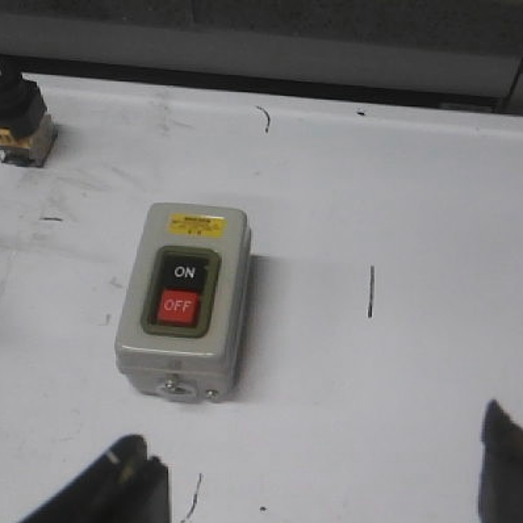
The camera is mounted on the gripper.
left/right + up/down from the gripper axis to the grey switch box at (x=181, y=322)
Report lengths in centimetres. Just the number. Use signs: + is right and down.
-6.6, 5.0

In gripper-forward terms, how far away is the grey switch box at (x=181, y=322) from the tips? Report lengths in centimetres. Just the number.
19.3

